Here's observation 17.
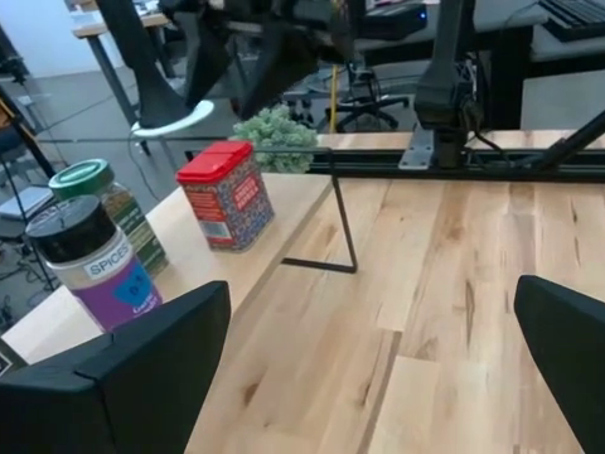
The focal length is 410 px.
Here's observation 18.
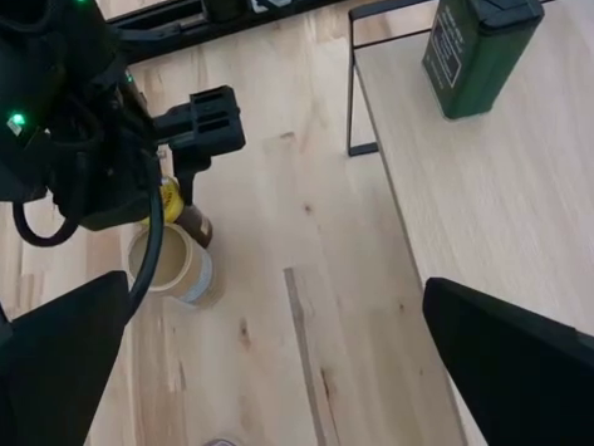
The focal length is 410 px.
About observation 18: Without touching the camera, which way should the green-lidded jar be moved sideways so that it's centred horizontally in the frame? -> left
